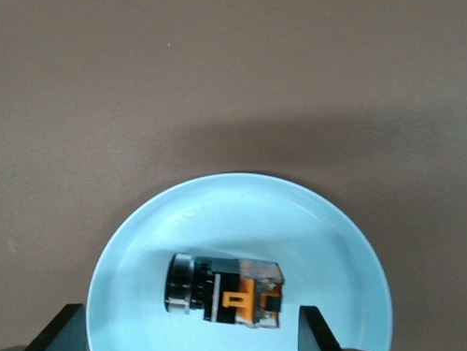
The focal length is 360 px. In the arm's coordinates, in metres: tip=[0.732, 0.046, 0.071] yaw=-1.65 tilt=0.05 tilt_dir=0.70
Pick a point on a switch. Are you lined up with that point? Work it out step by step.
Switch: pixel (226, 292)
Where the gripper would land: (199, 294)
Error right in the picture ≈ 0.016 m
Error up in the picture ≈ 0.002 m
Picture right, in the arm's axes = (cos(yaw), sin(yaw)) = (cos(-1.65), sin(-1.65)) = (-0.079, -0.997)
Picture up, in the arm's axes = (-sin(yaw), cos(yaw)) = (0.997, -0.079)
Move = error right × picture right + error up × picture up = 0.016 × (-0.079, -0.997) + 0.002 × (0.997, -0.079) = (0.001, -0.016) m
New position = tip + move = (0.732, 0.046) + (0.001, -0.016) = (0.733, 0.030) m
Length of the move = √(0.001² + (-0.016)²) = 0.016 m
Lined up (within 0.02 m)? 0.016 < 0.02, so yes
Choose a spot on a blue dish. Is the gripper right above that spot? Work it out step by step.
Blue dish: pixel (128, 269)
Where the gripper would land: (199, 294)
Error right in the picture ≈ -0.047 m
Error up in the picture ≈ 0.009 m
Picture right, in the arm's axes = (cos(yaw), sin(yaw)) = (cos(-1.65), sin(-1.65)) = (-0.079, -0.997)
Picture up, in the arm's axes = (-sin(yaw), cos(yaw)) = (0.997, -0.079)
Move = error right × picture right + error up × picture up = -0.047 × (-0.079, -0.997) + 0.009 × (0.997, -0.079) = (0.013, 0.046) m
New position = tip + move = (0.732, 0.046) + (0.013, 0.046) = (0.745, 0.092) m
Length of the move = √(0.013² + 0.046²) = 0.048 m
Lined up (within 0.02 m)? 0.048 ≥ 0.02, so no
